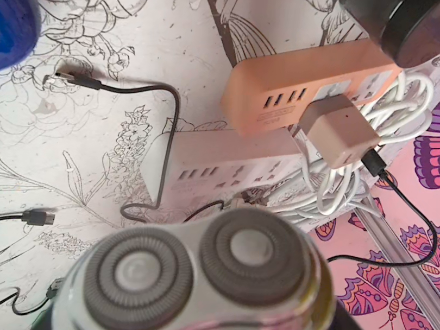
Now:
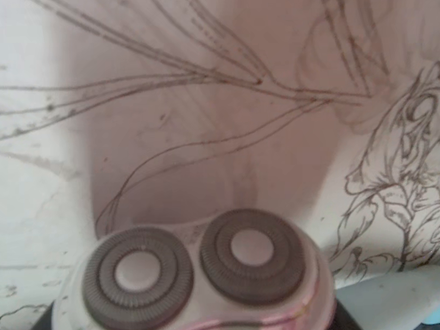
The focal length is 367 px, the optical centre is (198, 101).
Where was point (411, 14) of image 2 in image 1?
out of view
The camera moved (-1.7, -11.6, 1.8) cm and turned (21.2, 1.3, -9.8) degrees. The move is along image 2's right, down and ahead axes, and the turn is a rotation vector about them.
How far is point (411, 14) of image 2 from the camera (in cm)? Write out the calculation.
Same point in image 1: out of view, so can't triangulate
Depth ≈ 10.4 cm
